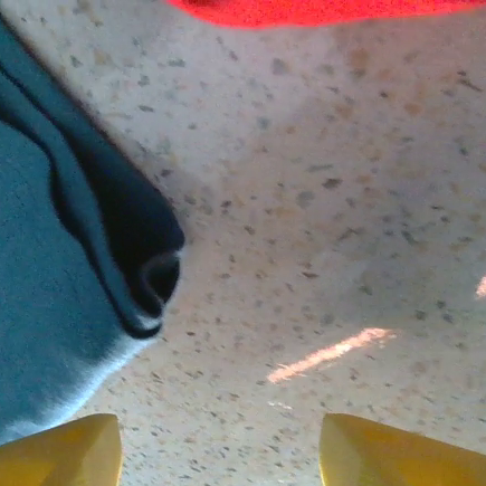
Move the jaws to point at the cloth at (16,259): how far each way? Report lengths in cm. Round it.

6 cm to the left, 2 cm up

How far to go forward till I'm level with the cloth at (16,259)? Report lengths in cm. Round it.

~4 cm

